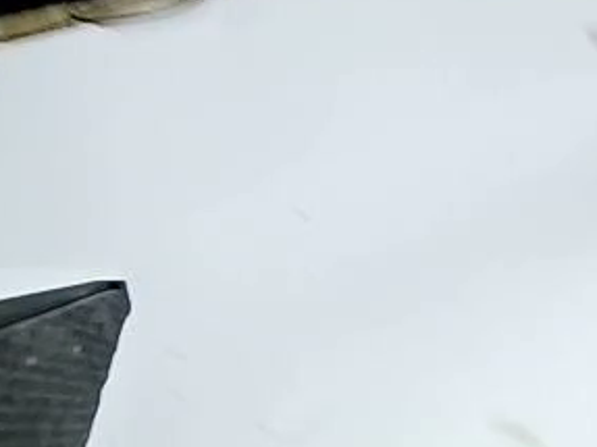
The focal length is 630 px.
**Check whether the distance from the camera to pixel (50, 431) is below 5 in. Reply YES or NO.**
YES

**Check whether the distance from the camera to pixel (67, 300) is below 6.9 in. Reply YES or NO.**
YES

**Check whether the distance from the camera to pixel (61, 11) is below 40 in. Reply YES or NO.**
YES

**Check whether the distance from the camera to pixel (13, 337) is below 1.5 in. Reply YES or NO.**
NO

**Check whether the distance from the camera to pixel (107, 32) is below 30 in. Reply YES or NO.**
YES

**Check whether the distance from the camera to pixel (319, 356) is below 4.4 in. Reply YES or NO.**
NO

